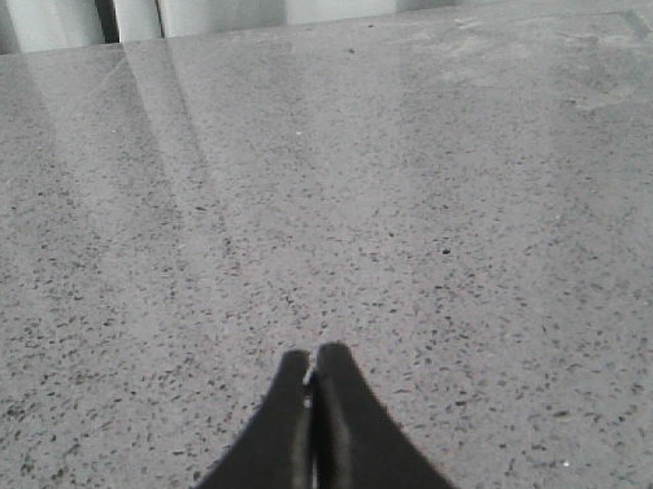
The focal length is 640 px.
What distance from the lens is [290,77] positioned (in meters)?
0.484

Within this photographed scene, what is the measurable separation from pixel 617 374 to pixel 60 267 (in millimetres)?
225

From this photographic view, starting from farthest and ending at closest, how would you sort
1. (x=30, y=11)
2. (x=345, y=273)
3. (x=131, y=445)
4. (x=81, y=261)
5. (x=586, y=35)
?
(x=30, y=11), (x=586, y=35), (x=81, y=261), (x=345, y=273), (x=131, y=445)

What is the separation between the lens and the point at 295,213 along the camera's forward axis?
30.5 centimetres

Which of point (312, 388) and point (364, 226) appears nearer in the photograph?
point (312, 388)

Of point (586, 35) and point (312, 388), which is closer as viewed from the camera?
point (312, 388)

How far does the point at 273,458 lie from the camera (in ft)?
0.256

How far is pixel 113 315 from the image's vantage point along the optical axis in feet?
0.822

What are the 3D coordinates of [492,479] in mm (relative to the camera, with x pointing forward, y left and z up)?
(174, -44, -62)

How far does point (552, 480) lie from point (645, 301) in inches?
3.41

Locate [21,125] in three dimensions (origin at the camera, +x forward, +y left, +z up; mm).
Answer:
(452, 218, 85)

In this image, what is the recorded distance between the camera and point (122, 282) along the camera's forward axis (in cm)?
26.9

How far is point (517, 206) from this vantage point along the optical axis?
0.289 m

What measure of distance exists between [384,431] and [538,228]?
0.206m

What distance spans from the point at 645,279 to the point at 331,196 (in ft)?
0.466

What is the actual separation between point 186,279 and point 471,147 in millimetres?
172

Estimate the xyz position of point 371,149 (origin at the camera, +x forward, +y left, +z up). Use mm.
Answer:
(357, -25, 53)

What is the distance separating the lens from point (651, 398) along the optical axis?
0.628 feet

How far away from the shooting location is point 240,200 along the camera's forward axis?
0.321m

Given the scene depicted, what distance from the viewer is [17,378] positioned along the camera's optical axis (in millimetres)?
225

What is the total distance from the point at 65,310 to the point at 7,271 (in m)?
0.051

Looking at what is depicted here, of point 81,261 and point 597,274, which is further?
point 81,261

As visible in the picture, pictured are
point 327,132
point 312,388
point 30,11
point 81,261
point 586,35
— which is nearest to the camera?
point 312,388
